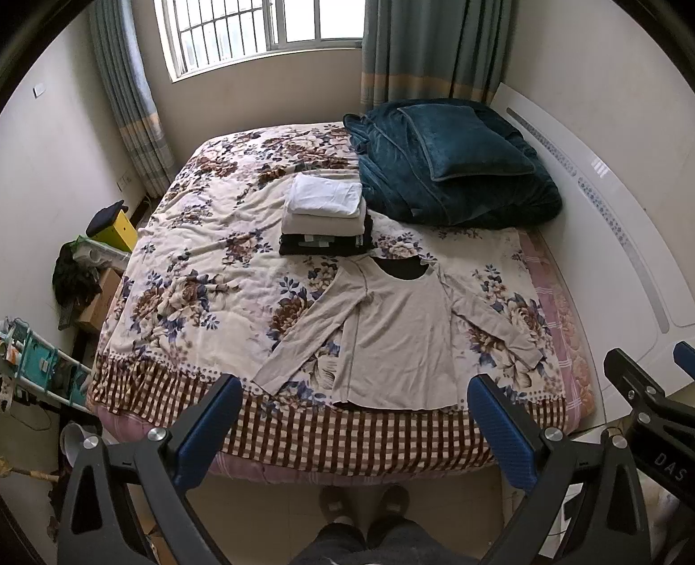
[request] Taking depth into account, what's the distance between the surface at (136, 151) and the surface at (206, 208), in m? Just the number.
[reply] 1.483
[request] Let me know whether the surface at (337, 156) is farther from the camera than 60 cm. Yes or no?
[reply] Yes
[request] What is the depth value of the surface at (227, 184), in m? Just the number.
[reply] 1.225
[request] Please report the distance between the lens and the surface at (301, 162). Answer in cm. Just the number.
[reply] 131.5
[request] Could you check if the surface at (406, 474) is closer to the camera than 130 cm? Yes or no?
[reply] Yes
